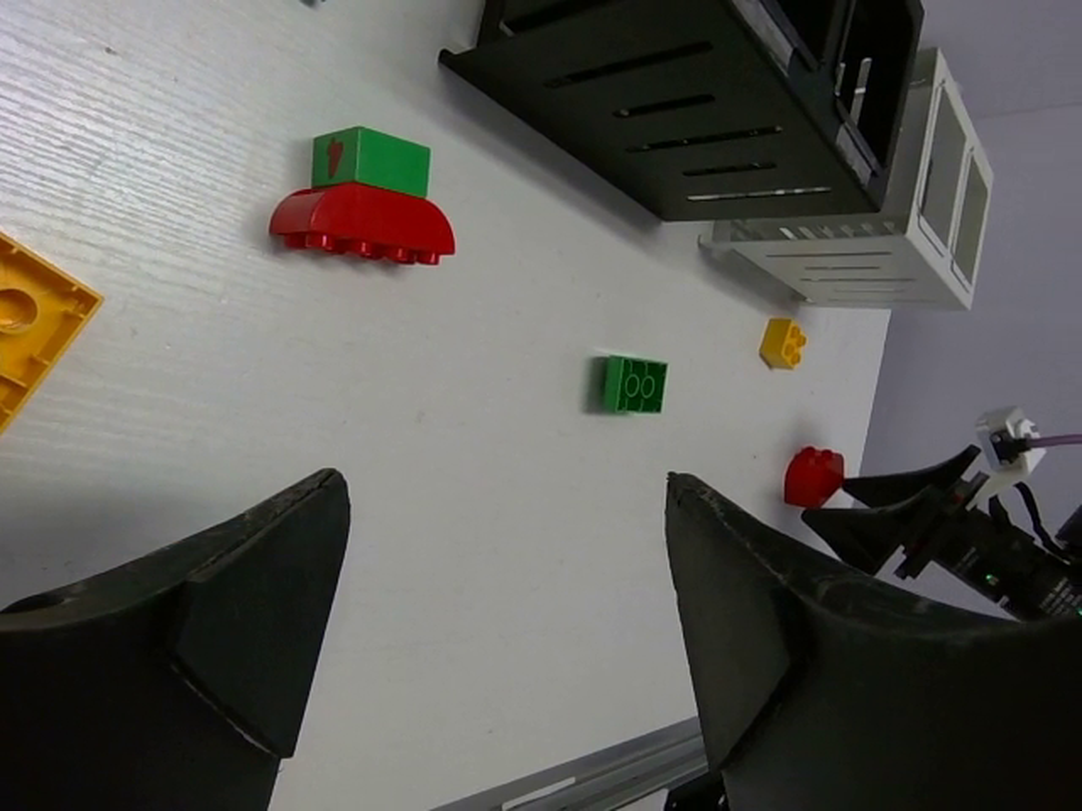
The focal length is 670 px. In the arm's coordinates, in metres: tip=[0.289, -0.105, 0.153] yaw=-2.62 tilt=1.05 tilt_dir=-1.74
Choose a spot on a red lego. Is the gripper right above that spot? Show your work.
Red lego: at (347, 218)
Where the gripper would land: (231, 416)
Offset right in the picture ≈ 0.030 m
Offset up in the picture ≈ 0.070 m
Picture right, in the arm's axes = (cos(yaw), sin(yaw)) = (cos(-2.62), sin(-2.62)) = (-0.867, -0.498)
Picture up, in the arm's axes = (-sin(yaw), cos(yaw)) = (0.498, -0.867)
Move = offset right · picture right + offset up · picture up = 0.030 · (-0.867, -0.498) + 0.070 · (0.498, -0.867) = (0.009, -0.076) m
New position = tip + move = (0.289, -0.105) + (0.009, -0.076) = (0.298, -0.181) m
Length of the move = √(0.009² + (-0.076)²) = 0.077 m
Lined up (within 0.02 m)? 0.077 ≥ 0.02, so no
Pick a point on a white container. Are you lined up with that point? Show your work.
White container: at (910, 254)
Where the gripper would land: (231, 416)
Offset right in the picture ≈ 0.350 m
Offset up in the picture ≈ 0.073 m
Picture right, in the arm's axes = (cos(yaw), sin(yaw)) = (cos(-2.62), sin(-2.62)) = (-0.867, -0.498)
Picture up, in the arm's axes = (-sin(yaw), cos(yaw)) = (0.498, -0.867)
Move = offset right · picture right + offset up · picture up = 0.350 · (-0.867, -0.498) + 0.073 · (0.498, -0.867) = (-0.267, -0.238) m
New position = tip + move = (0.289, -0.105) + (-0.267, -0.238) = (0.022, -0.343) m
Length of the move = √((-0.267)² + (-0.238)²) = 0.358 m
Lined up (within 0.02 m)? 0.358 ≥ 0.02, so no
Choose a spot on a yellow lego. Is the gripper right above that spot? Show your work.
Yellow lego: at (783, 342)
Where the gripper would land: (231, 416)
Offset right in the picture ≈ 0.432 m
Offset up in the picture ≈ 0.013 m
Picture right, in the arm's axes = (cos(yaw), sin(yaw)) = (cos(-2.62), sin(-2.62)) = (-0.867, -0.498)
Picture up, in the arm's axes = (-sin(yaw), cos(yaw)) = (0.498, -0.867)
Move = offset right · picture right + offset up · picture up = 0.432 · (-0.867, -0.498) + 0.013 · (0.498, -0.867) = (-0.368, -0.226) m
New position = tip + move = (0.289, -0.105) + (-0.368, -0.226) = (-0.079, -0.331) m
Length of the move = √((-0.368)² + (-0.226)²) = 0.432 m
Lined up (within 0.02 m)? 0.432 ≥ 0.02, so no
